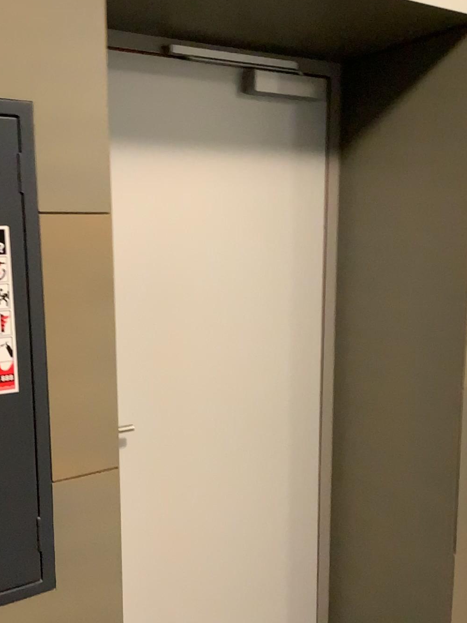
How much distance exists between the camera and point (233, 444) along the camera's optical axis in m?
2.28

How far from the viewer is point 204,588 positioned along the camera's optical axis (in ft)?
7.51

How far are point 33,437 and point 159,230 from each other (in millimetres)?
815

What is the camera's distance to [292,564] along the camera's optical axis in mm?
2489

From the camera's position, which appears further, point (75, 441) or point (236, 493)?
point (236, 493)

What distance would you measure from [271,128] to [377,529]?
1.31 metres

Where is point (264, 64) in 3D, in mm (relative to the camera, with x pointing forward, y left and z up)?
(2139, -89, 695)

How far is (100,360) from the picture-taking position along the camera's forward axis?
56.9 inches

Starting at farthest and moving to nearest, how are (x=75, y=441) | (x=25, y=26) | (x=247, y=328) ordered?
(x=247, y=328), (x=75, y=441), (x=25, y=26)

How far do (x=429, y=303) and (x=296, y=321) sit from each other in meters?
0.42

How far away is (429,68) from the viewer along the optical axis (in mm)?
2122

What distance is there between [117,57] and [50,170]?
2.19 ft

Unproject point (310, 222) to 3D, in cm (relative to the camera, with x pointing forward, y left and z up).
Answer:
(236, -24, 28)

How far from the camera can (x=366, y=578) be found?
2453 millimetres

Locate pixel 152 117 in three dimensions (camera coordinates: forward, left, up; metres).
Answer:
(1.98, 0.21, 0.50)

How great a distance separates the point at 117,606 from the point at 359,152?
1507 millimetres

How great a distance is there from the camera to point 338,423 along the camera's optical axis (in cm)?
246

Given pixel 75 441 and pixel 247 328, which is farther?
pixel 247 328

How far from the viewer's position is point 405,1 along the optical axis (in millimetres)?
1781

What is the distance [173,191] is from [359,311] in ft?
2.41

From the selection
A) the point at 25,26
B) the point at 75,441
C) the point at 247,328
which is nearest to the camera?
the point at 25,26

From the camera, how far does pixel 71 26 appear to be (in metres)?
1.34
